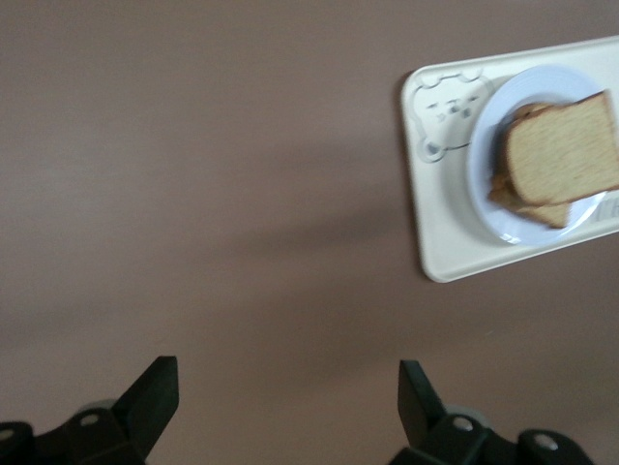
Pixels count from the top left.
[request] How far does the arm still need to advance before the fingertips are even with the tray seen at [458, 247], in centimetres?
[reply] It's 33.5 cm.
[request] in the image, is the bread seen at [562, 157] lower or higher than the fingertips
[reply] In the image, the bread seen at [562, 157] appears higher than the fingertips.
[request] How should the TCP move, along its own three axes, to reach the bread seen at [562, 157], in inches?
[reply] Using the gripper's own axes, the move from the fingertips to the bread seen at [562, 157] is 11.8 in to the right, 5.1 in up and 11.0 in forward.
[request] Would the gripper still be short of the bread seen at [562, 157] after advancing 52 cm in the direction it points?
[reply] No
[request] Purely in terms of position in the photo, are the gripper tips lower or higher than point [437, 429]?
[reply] The gripper tips are higher in the photo.
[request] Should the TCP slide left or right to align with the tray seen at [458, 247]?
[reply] Right!
